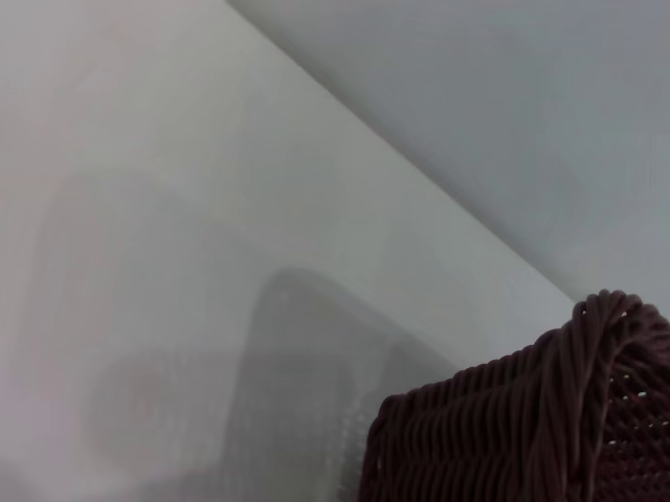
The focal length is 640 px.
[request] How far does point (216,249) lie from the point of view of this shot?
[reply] 0.256m
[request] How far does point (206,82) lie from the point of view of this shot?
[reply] 0.285m
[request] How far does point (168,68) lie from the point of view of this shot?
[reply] 0.269m
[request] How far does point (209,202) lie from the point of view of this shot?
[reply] 0.262m
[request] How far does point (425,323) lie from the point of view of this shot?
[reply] 0.358m
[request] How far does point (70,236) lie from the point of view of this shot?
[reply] 0.209m
